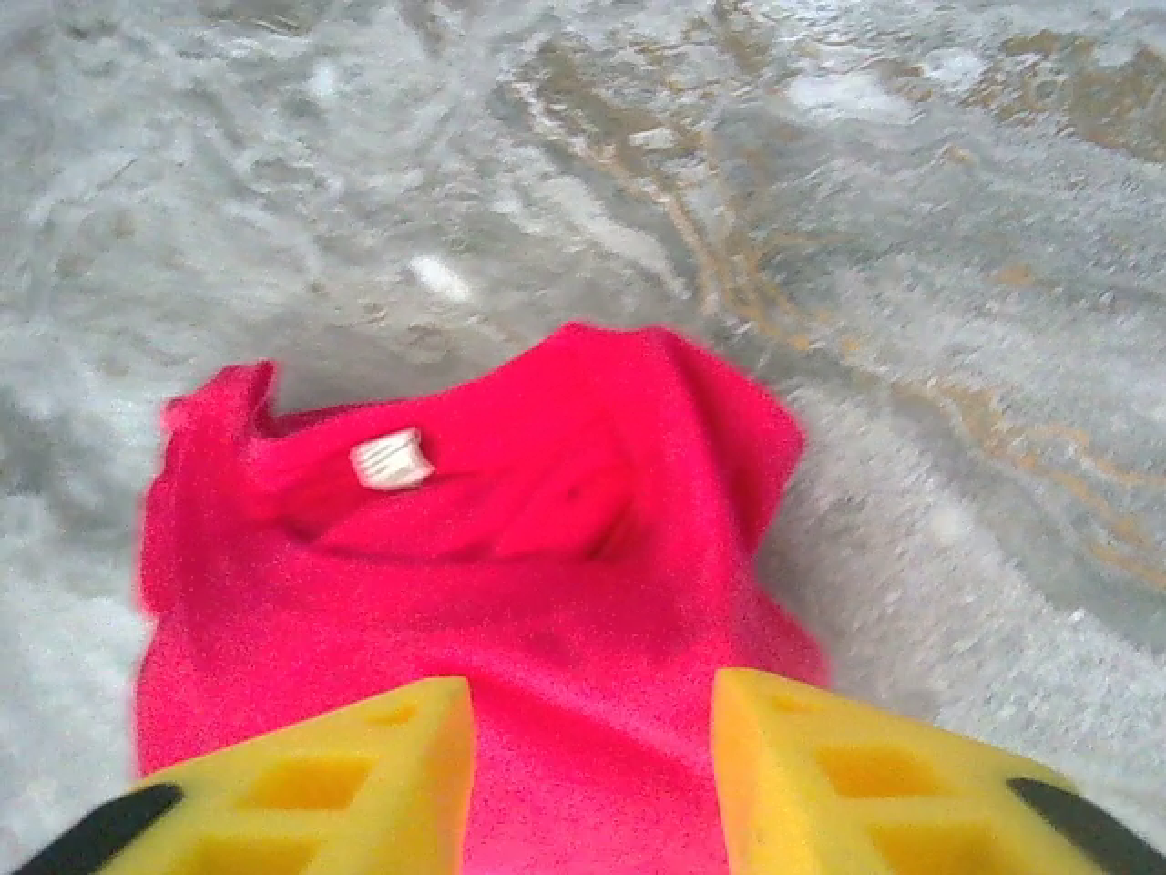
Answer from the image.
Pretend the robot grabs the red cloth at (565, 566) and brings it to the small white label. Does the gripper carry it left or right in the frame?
left

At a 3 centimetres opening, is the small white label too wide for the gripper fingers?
no

